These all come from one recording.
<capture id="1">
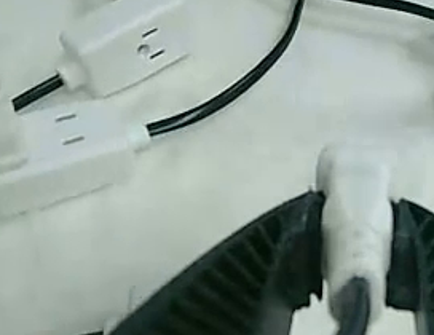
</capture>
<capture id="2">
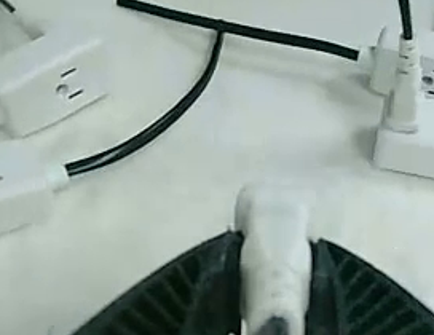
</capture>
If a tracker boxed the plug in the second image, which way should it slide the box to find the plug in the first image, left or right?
Right
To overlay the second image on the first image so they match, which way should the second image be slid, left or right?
Right
